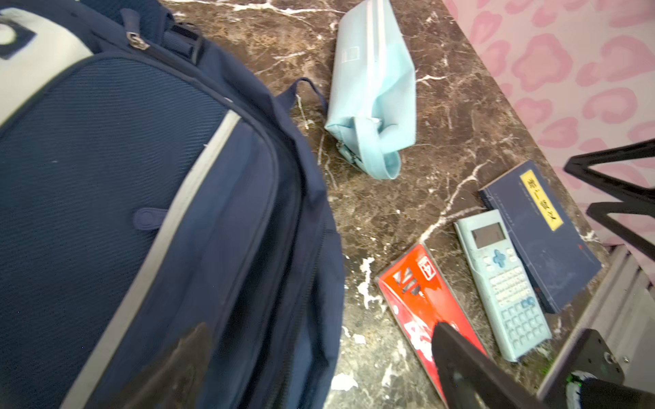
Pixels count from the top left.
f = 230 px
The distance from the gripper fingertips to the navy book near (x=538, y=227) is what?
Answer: Roughly 42.1 centimetres.
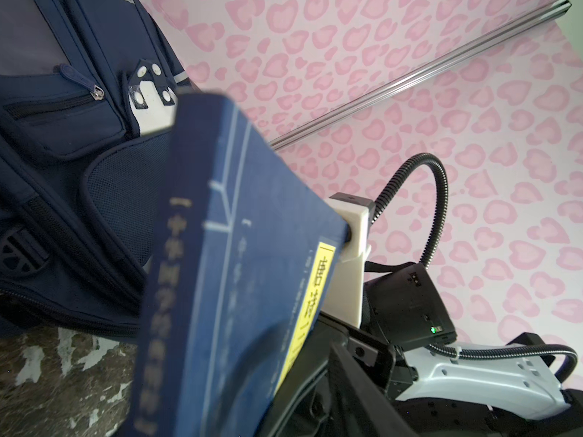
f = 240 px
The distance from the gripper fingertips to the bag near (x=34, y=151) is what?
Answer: Roughly 21.2 centimetres.
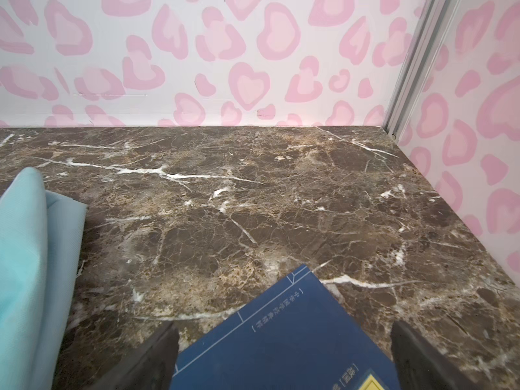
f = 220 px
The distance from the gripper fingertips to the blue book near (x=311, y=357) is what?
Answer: Roughly 8.7 centimetres.
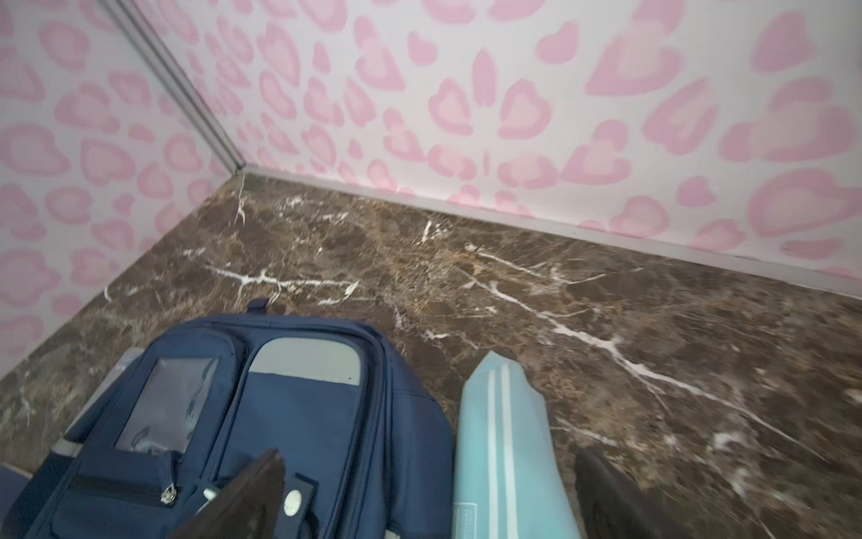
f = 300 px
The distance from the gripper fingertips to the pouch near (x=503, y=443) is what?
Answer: Roughly 14.8 centimetres.
